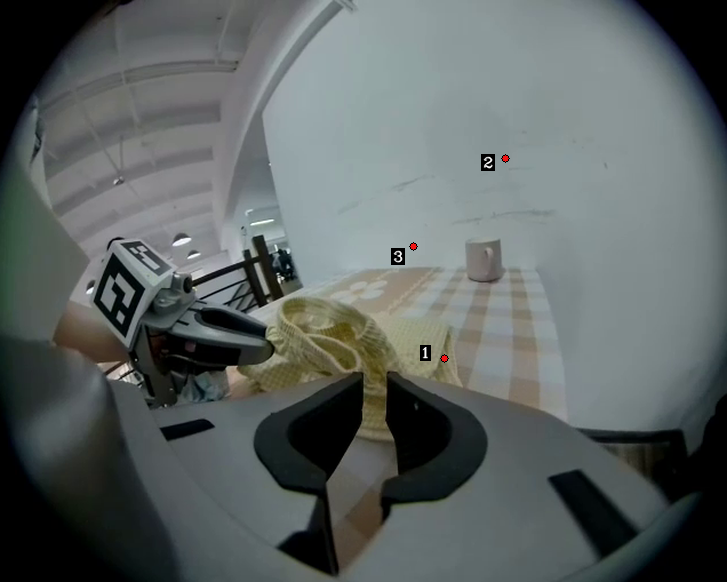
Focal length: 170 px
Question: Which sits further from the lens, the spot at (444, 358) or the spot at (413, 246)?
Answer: spot at (413, 246)

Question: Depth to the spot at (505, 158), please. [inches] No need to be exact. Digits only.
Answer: 10

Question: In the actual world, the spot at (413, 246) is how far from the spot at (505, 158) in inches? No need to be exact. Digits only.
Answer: 14

